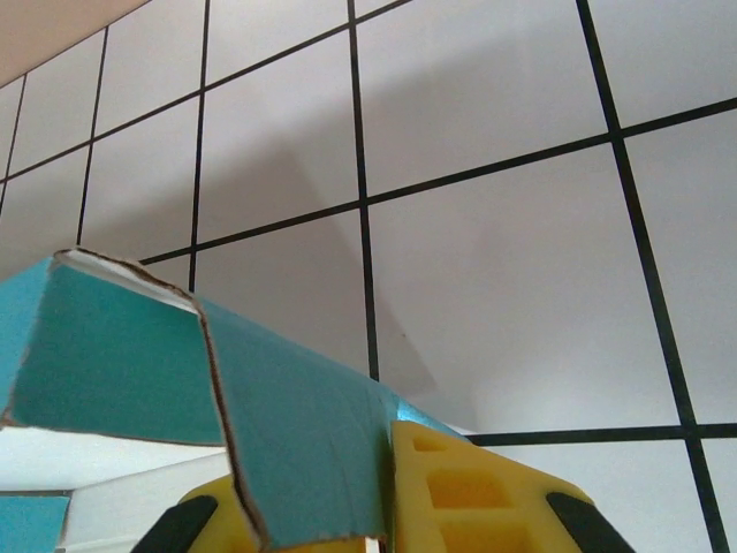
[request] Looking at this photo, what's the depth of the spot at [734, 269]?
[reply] about 5.4 in
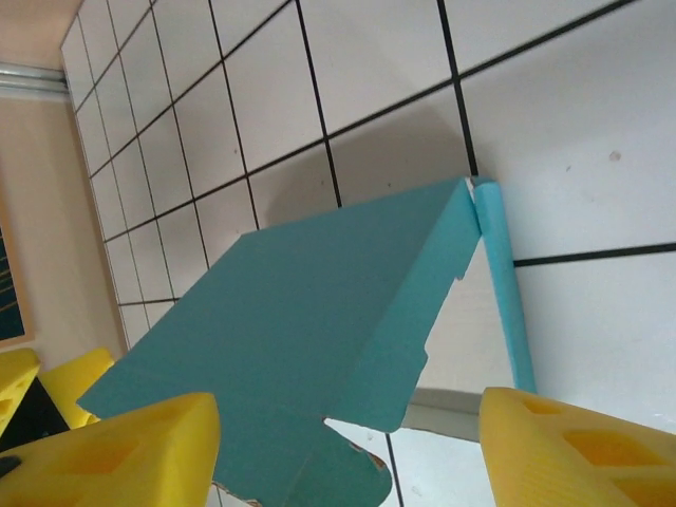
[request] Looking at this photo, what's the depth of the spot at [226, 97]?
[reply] about 14.1 in
